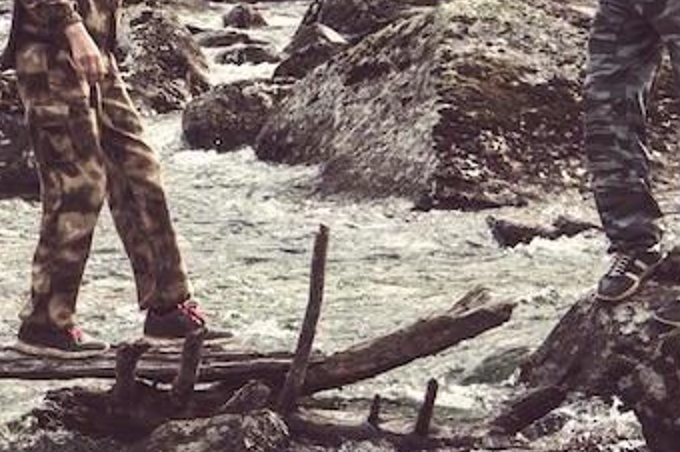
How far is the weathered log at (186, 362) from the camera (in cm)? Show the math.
Endpoints: (199, 330), (180, 402)
True span ≈ 28.9 cm
Apparent span = √((199 - 180)² + (402 - 330)²) = 74 px
Focal length ≈ 1440 px
Distance = focal length × true span / apparent span = 1440 × 28.9 / 74 = 562.4 cm
